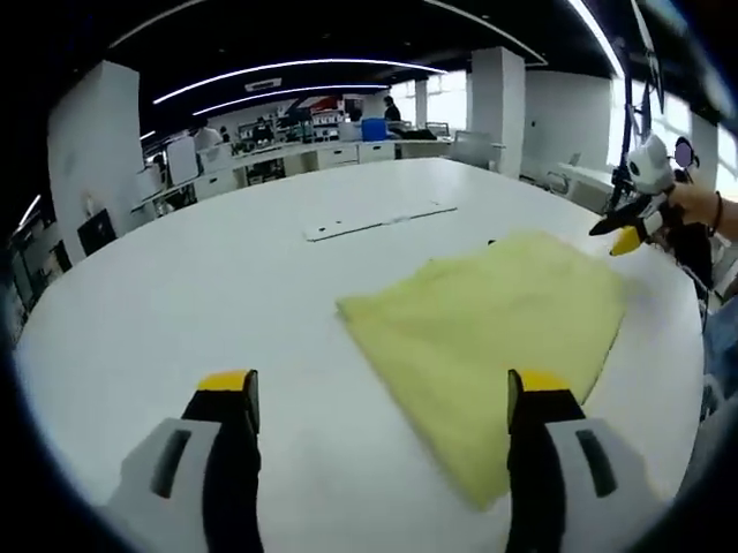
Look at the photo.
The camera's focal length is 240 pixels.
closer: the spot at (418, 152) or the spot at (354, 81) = The spot at (418, 152).
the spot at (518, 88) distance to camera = 2.741 m.
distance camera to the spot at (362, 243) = 0.348 m.
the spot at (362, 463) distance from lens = 0.120 m.
